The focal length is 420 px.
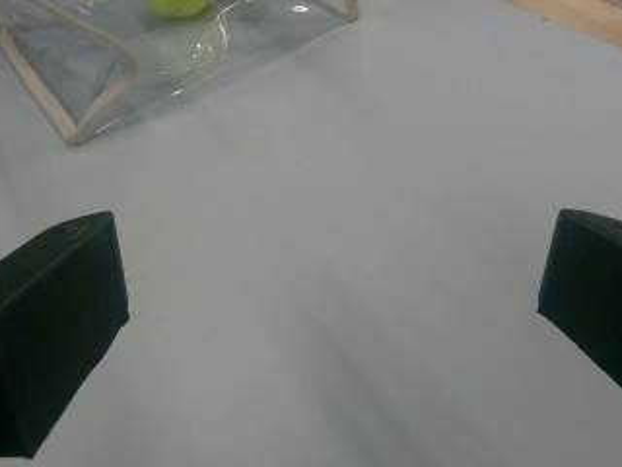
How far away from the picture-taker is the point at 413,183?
0.791 feet

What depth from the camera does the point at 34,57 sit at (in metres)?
0.353

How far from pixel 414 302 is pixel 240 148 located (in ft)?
0.471

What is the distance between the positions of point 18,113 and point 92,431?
24.8 centimetres

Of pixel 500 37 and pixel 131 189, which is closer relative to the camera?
pixel 131 189

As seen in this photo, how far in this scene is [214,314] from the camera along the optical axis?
19.9cm

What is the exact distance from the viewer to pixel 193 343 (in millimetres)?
191

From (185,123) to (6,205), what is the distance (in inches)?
4.69

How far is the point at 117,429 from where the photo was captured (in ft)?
0.559

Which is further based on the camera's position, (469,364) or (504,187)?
(504,187)

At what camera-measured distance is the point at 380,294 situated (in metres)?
0.200

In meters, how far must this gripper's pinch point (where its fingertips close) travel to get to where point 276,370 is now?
0.089

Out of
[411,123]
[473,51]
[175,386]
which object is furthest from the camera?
[473,51]

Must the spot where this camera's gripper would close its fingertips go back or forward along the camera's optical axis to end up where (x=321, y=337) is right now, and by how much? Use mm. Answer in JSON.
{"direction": "forward", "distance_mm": 77}

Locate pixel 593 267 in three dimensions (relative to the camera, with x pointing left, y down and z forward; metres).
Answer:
(-0.052, 0.006, 0.078)

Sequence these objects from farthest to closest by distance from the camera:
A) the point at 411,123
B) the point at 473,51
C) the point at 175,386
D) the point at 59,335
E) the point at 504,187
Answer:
the point at 473,51
the point at 411,123
the point at 504,187
the point at 175,386
the point at 59,335

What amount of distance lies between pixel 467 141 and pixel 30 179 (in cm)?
27.3

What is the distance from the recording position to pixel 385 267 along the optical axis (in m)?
0.209

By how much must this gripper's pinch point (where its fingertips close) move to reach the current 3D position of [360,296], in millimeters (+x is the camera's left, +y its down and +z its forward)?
(-17, 23, 88)

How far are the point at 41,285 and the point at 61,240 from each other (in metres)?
0.013

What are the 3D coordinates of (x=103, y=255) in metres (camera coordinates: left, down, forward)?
(0.040, 0.004, 0.080)

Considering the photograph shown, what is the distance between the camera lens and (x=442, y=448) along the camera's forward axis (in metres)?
0.160

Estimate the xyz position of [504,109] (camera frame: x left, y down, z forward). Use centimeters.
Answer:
(-12.5, -8.0, 27.5)

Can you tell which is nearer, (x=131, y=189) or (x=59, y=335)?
(x=59, y=335)

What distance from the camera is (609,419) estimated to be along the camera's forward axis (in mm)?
163

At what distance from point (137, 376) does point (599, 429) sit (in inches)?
7.37

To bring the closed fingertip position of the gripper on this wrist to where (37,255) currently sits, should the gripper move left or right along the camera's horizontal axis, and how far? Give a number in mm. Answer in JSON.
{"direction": "left", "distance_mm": 52}
